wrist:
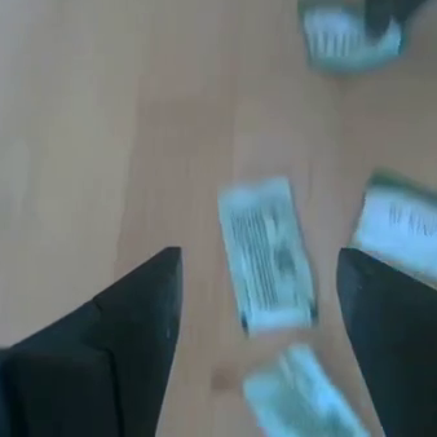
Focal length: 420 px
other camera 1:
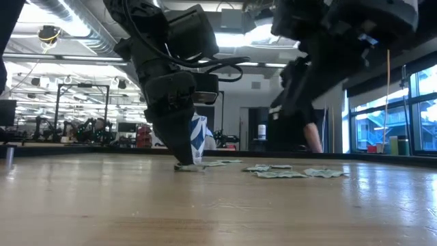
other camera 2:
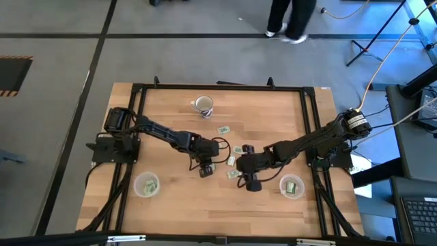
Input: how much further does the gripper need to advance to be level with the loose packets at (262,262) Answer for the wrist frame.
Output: Looks like 6.5 centimeters.
